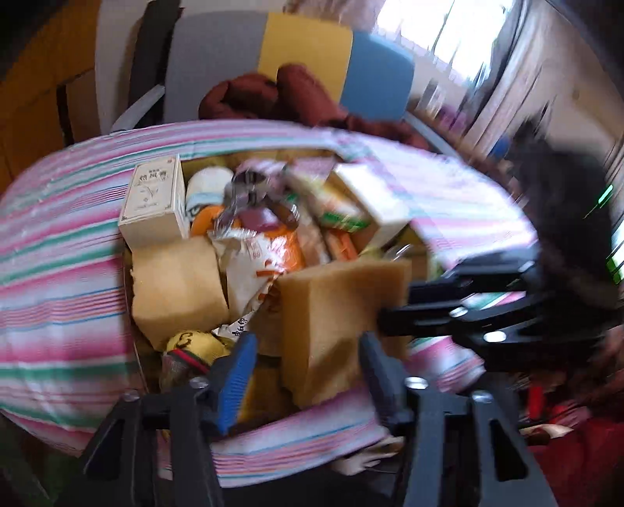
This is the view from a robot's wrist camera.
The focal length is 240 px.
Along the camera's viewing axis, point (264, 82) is 18.0 inches out.
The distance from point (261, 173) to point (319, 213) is 3.3 inches.
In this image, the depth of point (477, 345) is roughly 3.3 inches.
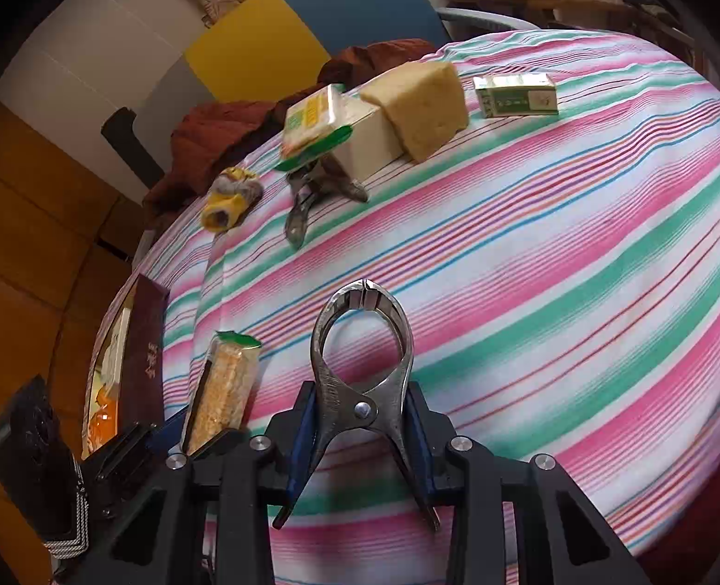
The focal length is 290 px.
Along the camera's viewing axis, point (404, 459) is 3.5 inches out.
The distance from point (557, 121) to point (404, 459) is 10.1 inches.
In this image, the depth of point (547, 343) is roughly 4.1 inches.
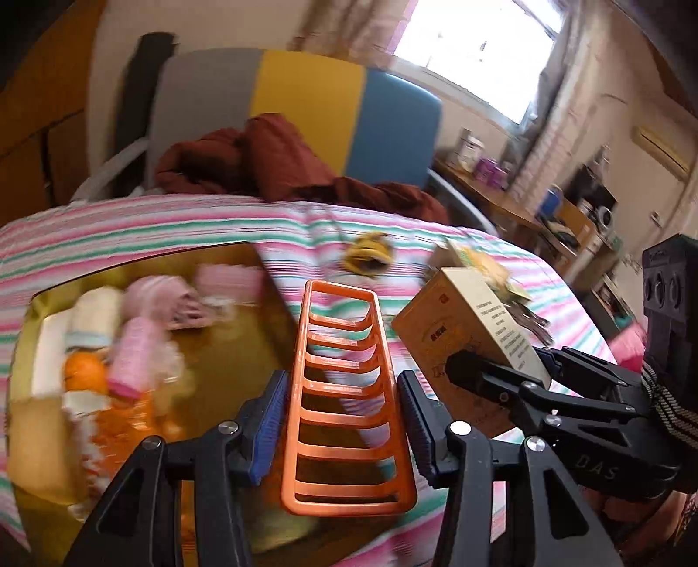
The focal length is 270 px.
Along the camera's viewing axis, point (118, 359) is 6.0 inches out.
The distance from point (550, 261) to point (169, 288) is 91.1 inches.
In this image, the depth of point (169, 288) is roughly 7.9 inches.
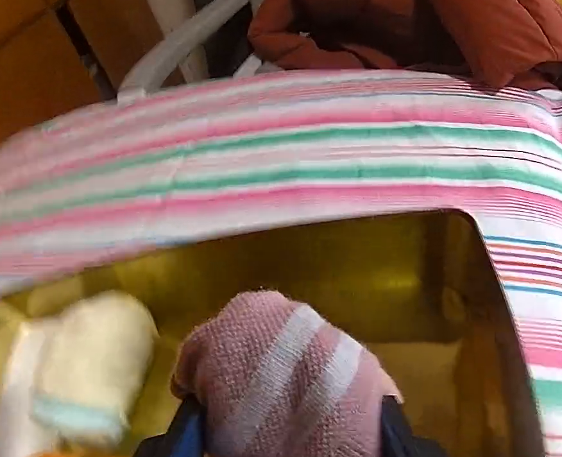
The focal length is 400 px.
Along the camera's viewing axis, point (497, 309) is 4.7 inches out.
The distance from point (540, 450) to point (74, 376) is 7.2 inches.
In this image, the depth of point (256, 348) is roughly 3.9 inches.
